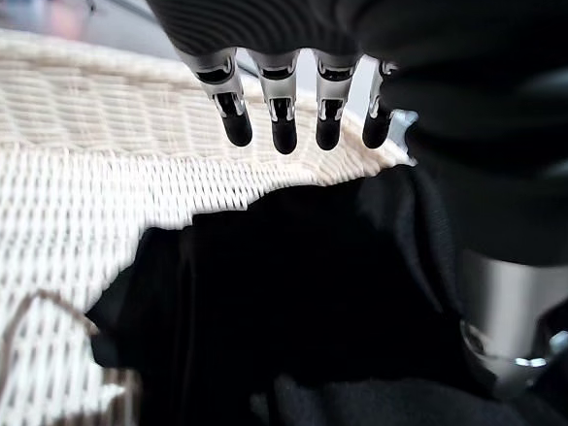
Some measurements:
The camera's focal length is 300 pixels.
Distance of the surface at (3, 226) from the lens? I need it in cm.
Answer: 19.2cm
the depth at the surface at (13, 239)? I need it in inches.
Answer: 7.4in
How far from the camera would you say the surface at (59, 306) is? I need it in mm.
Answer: 172mm
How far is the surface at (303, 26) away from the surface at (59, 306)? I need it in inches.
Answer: 7.5in
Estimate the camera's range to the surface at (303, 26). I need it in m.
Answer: 0.069m
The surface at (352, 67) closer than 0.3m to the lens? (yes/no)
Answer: yes
